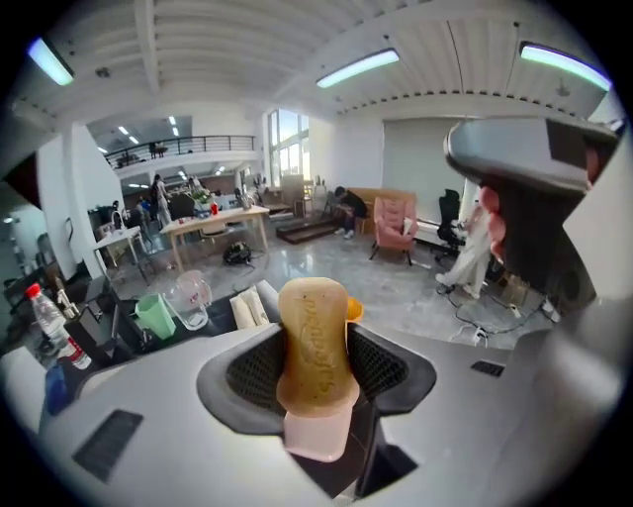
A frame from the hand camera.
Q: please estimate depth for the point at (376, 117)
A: 259 cm.
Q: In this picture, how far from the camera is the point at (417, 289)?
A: 158 cm.
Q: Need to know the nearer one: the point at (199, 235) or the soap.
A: The soap.
